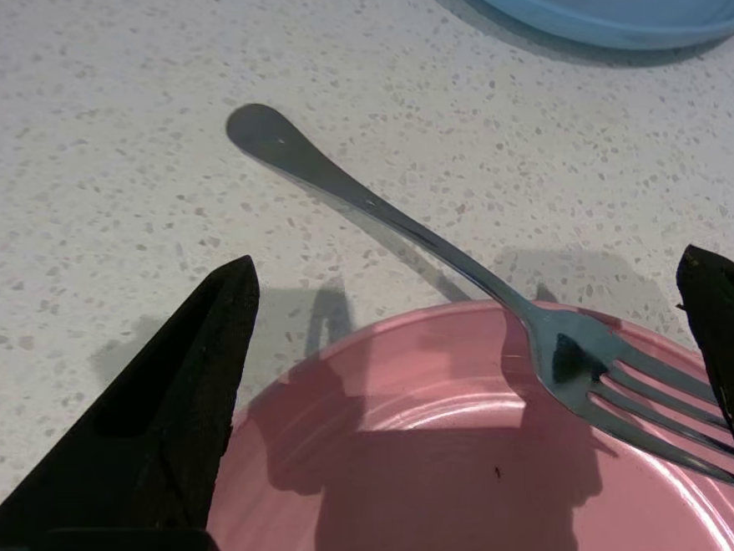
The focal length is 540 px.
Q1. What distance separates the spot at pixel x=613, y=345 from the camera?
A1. Around 146 mm

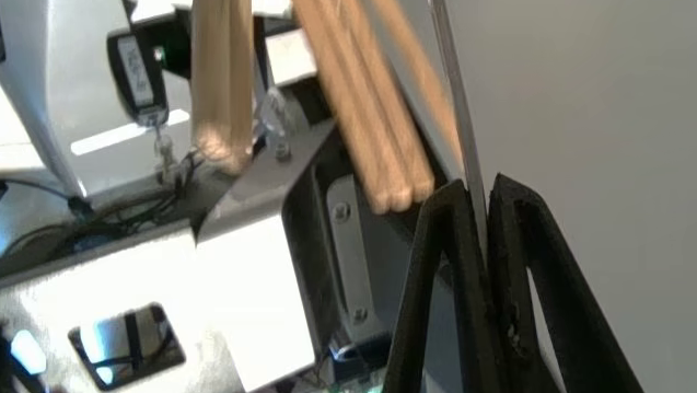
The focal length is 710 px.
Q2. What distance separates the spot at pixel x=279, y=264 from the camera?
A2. Around 429 mm

